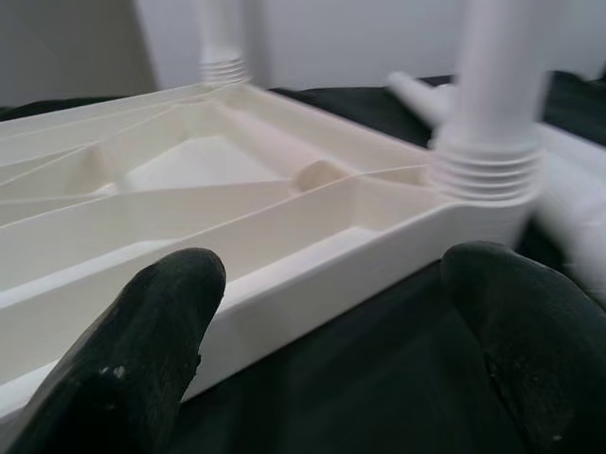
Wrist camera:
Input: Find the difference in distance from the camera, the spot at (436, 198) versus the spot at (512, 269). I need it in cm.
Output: 9.9
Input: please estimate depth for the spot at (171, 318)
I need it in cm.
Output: 7.0
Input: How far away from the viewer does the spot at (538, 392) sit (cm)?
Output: 6.5
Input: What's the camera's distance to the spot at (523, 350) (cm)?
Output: 6.8
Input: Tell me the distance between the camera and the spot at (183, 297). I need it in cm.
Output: 7.6
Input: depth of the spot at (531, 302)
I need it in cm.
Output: 7.0
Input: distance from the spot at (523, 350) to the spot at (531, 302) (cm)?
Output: 0.9
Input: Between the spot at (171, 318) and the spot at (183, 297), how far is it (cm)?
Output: 0.7
